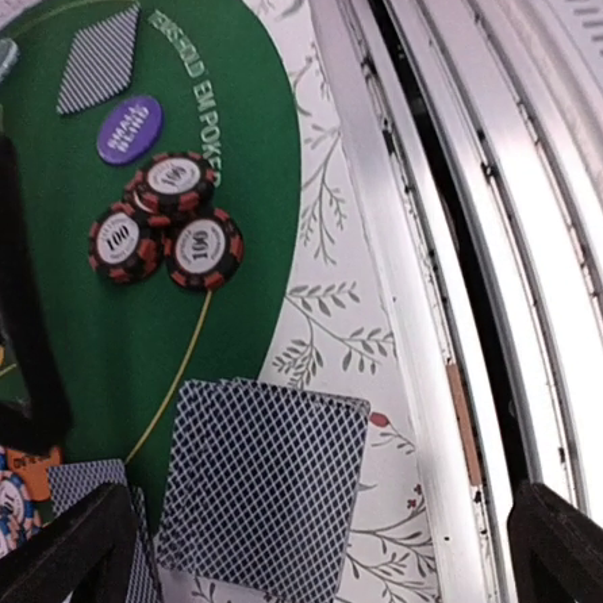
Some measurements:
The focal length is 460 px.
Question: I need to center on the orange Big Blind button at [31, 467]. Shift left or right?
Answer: Left, as far as I can tell.

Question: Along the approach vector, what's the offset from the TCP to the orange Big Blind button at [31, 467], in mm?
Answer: That'd be 81 mm.

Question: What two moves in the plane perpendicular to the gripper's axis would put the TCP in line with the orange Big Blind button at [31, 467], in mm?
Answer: You'd move 162 mm left and 96 mm down.

